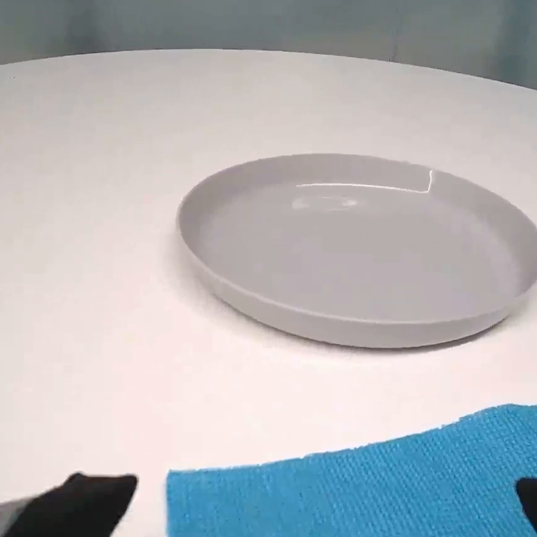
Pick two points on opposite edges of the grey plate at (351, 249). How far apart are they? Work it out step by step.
Real size ≈ 17.8 cm
Opposite edges: (177, 218), (535, 282)
Size in pixels = √((535 - 177)² + (282 - 218)²) = 364 px
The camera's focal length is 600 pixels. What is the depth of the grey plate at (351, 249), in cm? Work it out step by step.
Distance from the camera = focal length · real size / size in pixels = 600 · 17.8 / 364 = 29.3 cm
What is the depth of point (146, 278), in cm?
28.1
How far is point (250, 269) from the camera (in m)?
0.292
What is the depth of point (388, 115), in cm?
53.7
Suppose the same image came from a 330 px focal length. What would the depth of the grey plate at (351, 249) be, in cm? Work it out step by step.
Distance from the camera = focal length · real size / size in pixels = 330 · 17.8 / 364 = 16.1 cm
